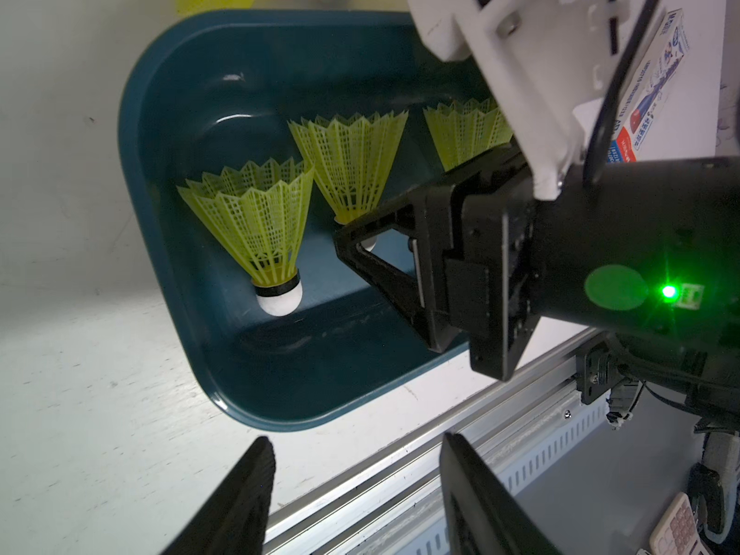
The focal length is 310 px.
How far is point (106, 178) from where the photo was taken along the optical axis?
14.8 centimetres

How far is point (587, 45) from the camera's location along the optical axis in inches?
3.70

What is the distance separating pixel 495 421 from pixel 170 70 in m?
0.35

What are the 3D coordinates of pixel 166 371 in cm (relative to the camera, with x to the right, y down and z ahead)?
(-11.5, 4.9, 17.2)

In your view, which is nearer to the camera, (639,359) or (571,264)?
(571,264)

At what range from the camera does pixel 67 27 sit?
0.439 ft

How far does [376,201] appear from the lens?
0.18 m

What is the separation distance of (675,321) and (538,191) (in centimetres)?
5.3

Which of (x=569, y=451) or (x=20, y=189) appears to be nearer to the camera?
(x=20, y=189)

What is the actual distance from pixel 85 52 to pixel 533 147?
19.5 cm

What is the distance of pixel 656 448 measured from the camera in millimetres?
503

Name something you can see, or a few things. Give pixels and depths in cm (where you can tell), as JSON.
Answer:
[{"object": "small printed packet", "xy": [644, 96], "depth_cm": 33.7}, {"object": "dark teal storage box", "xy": [153, 144]}]

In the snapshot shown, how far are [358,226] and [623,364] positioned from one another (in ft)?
1.35

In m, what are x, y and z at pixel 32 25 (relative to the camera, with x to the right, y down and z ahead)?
(-0.146, -0.102, 0.129)

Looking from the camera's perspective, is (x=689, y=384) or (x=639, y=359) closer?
(x=689, y=384)

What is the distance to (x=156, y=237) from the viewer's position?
10.9 cm

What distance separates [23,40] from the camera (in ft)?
0.42

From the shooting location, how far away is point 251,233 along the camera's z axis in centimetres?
13.7
